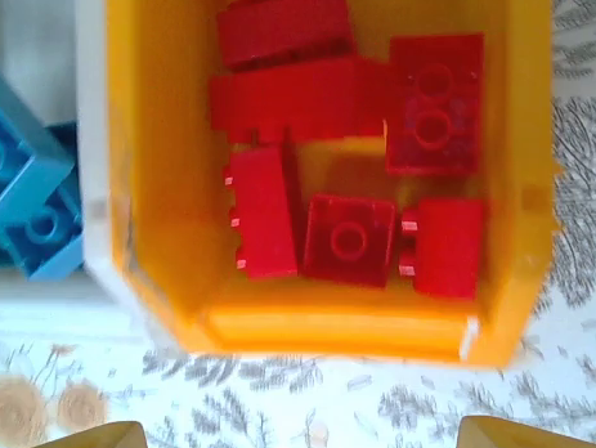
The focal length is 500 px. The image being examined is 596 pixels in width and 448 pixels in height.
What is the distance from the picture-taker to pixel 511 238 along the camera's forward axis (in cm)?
12.6

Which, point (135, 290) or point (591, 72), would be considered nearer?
point (135, 290)

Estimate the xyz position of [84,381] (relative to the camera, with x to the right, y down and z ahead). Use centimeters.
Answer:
(-10.6, 7.8, 24.5)

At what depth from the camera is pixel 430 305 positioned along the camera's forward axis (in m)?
0.165

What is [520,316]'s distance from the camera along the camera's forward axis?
0.142 meters

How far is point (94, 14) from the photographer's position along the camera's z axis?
0.151 meters

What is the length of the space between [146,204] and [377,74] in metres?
0.087

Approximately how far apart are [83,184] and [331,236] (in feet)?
0.287

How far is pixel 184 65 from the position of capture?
0.577ft

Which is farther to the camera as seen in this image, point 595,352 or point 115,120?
point 595,352

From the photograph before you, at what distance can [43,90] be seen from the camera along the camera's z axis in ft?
0.800

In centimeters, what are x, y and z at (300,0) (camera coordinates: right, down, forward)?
(0.1, -7.7, 17.8)

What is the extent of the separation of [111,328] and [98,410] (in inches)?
2.86

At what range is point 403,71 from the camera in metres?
0.179

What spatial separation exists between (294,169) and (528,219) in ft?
0.317

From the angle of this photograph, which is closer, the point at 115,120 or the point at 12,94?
the point at 115,120

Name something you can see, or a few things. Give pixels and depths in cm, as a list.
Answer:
- orange-yellow bin (331, 328): 17.2 cm

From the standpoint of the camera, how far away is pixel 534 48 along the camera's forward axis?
0.409ft
